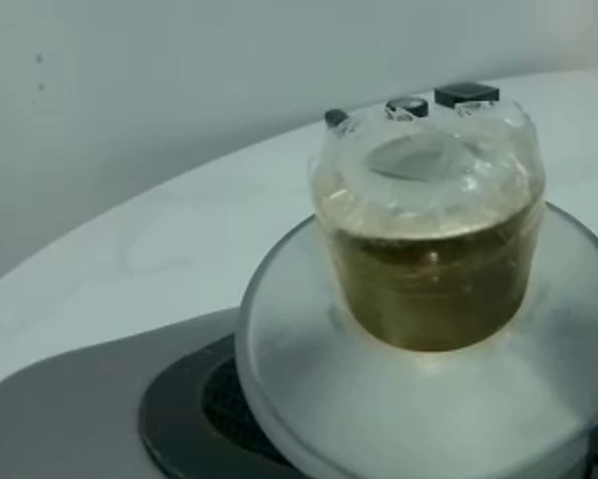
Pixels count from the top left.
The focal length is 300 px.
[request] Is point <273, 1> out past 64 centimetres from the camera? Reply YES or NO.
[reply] NO
